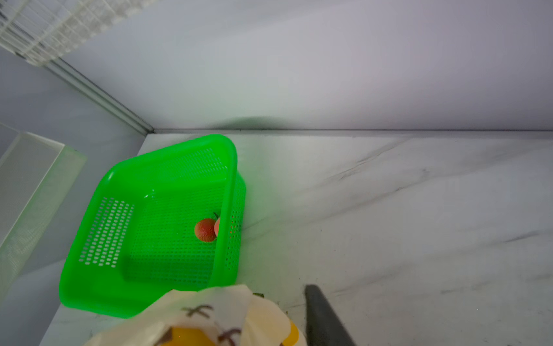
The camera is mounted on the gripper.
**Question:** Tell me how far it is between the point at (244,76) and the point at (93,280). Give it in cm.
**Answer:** about 46.6 cm

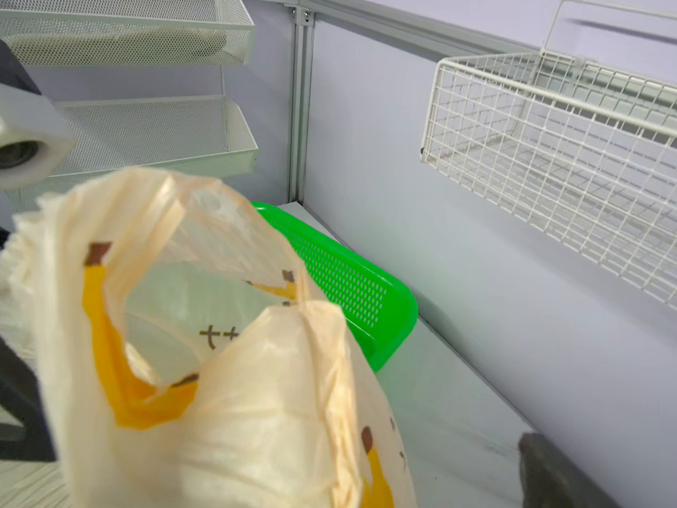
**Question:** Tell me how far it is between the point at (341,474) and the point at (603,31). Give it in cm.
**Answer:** about 42.0 cm

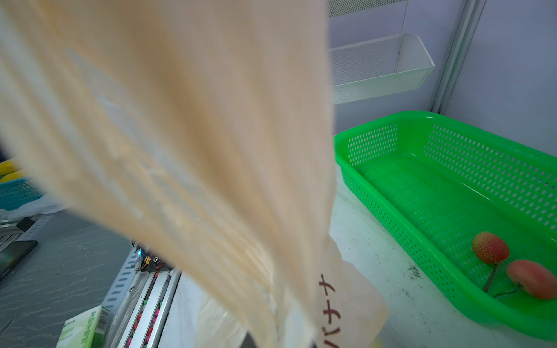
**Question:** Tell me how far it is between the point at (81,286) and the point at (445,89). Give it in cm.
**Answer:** about 101.0 cm

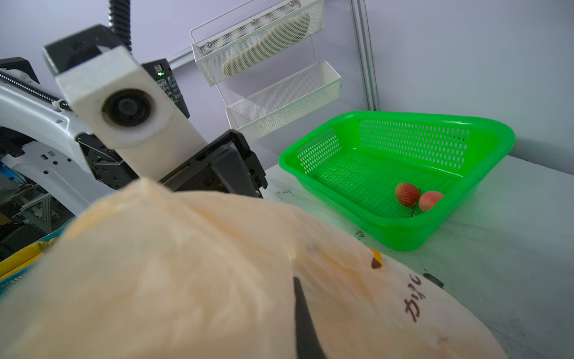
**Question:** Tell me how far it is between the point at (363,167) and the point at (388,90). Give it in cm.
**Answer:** about 31.4 cm

